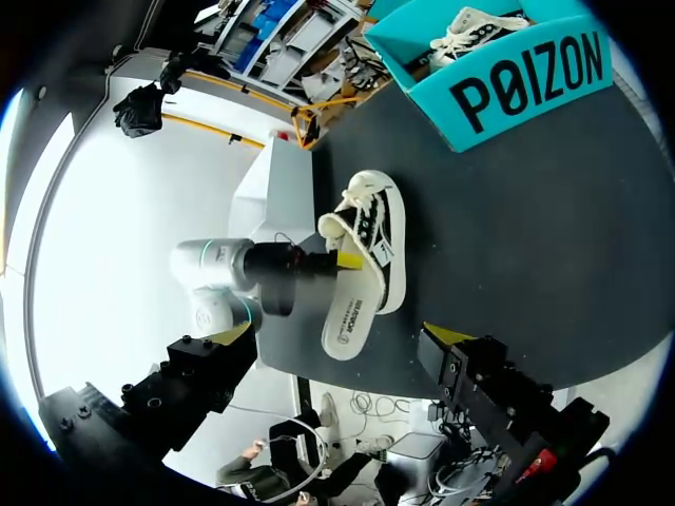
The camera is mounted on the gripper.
For this image, determine the depth of the point at [444, 77].
17.2cm.
I'd like the distance from the camera to the point at [282, 130].
213.2cm.
For the point at [447, 108] and the point at [233, 341], how much farther from the camera is the first?
13.2cm.
How much more remote from the camera is the point at [323, 392] than the point at [431, 269]?
121.5cm.
How much is the distance from the point at [323, 392] to the point at [447, 108]?
188.7cm.
Can you tell how far the point at [341, 176] is from the camera?
52.7cm.
How far is the point at [444, 77] to the point at [282, 130]?
237.5cm.
